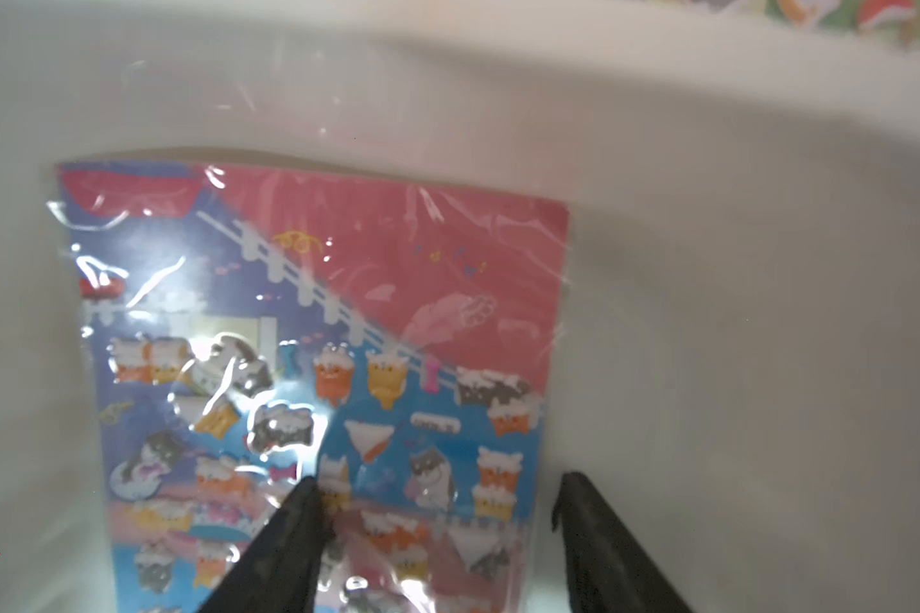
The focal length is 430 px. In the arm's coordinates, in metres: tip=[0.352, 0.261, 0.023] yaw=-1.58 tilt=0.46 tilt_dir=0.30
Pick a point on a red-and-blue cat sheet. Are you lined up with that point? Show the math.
Red-and-blue cat sheet: at (320, 310)
Spot straight below the gripper: (451, 488)
Error right in the picture ≈ -0.028 m
Error up in the picture ≈ 0.039 m
Picture right, in the arm's axes = (cos(yaw), sin(yaw)) = (cos(-1.58), sin(-1.58)) = (-0.009, -1.000)
Picture up, in the arm's axes = (-sin(yaw), cos(yaw)) = (1.000, -0.009)
Move = error right × picture right + error up × picture up = -0.028 × (-0.009, -1.000) + 0.039 × (1.000, -0.009) = (0.039, 0.028) m
Target = tip + move = (0.352, 0.261) + (0.039, 0.028) = (0.391, 0.289) m
Distance to move = √(0.039² + 0.028²) = 0.048 m
Lined up (within 0.02 m)? 0.048 ≥ 0.02, so no
